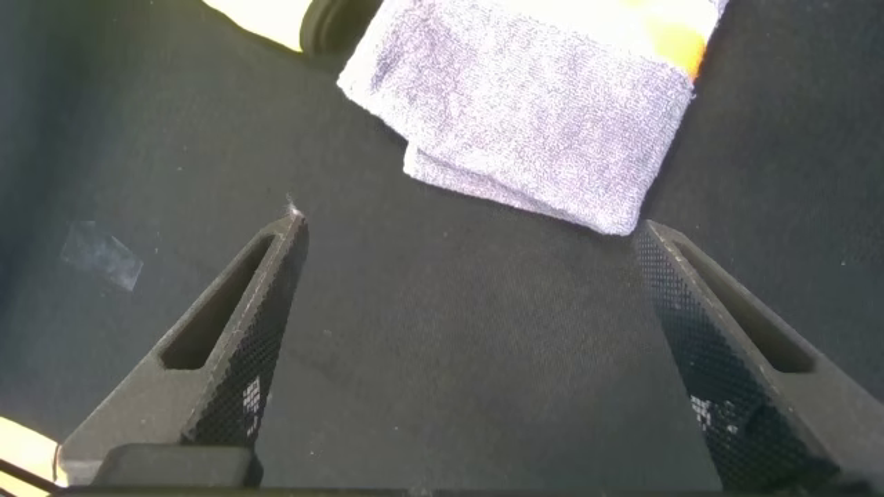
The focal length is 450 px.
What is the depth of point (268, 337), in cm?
9.9
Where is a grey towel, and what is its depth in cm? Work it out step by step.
Location: (535, 112)
Edges: (355, 54), (661, 163)
Apparent size = sqrt((661 - 355)^2 + (163 - 54)^2) = 325 px
Physical size ≈ 16.7 cm
Depth = focal length * physical size / apparent size = 450 * 16.7 / 325 = 23.1 cm
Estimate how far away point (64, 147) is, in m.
0.311
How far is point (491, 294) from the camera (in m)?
0.287
